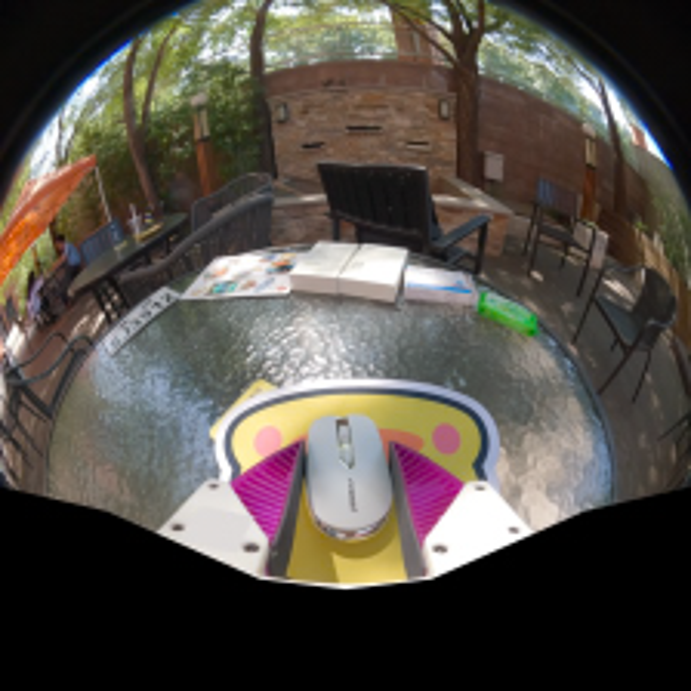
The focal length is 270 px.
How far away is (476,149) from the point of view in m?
2.640

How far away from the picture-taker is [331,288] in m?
0.365

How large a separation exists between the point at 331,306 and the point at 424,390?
16.8 centimetres

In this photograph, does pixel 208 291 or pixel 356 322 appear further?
pixel 208 291

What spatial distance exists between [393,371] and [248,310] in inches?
8.58

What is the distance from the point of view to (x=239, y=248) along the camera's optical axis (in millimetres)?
735

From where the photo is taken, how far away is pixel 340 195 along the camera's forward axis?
903 mm

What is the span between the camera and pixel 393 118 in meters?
2.624

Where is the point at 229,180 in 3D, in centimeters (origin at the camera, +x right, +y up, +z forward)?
(-154.9, 219.2, 286.0)

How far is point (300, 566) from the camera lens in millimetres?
136

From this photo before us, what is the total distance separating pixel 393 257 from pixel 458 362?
7.91 inches

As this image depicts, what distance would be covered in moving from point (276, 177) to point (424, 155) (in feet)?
7.097

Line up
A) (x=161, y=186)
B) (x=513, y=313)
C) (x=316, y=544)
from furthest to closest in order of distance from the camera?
(x=161, y=186)
(x=513, y=313)
(x=316, y=544)

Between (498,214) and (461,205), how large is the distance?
0.359 metres

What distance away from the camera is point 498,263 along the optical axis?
6.408ft

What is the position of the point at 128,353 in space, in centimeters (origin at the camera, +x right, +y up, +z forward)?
(-33.0, -1.3, 30.7)

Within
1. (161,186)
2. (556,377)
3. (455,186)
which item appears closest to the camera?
(556,377)

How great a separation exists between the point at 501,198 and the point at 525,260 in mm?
2015

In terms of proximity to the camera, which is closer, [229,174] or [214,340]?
[214,340]

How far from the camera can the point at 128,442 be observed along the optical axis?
20.3cm

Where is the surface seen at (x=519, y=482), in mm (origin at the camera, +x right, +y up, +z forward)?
(144, -114, 165)

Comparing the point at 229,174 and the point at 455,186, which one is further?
the point at 229,174

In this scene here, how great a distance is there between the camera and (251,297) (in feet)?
1.250
